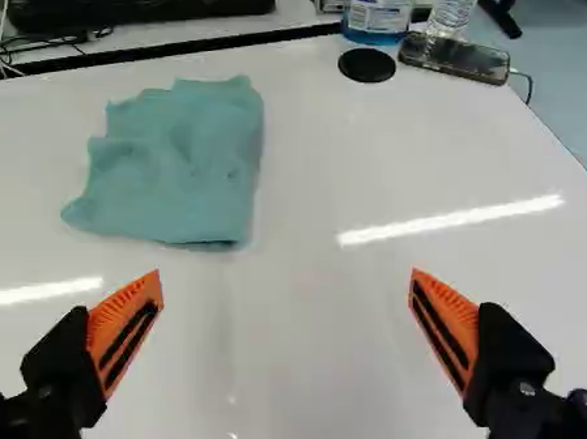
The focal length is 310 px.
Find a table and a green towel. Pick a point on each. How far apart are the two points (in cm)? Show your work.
Table: at (322, 406), depth ≈ 24.7 cm
Green towel: at (170, 165), depth ≈ 35.4 cm
Gap across the image ≈ 26.1 cm
Depth gap = 35.4 - 24.7 = 10.7 cm
Distance = √(gap across the image² + depth gap²) = √(26.1² + 10.7²) = 28.2 cm
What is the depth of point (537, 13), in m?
2.055
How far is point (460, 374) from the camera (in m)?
0.126
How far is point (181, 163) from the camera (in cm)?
35.9
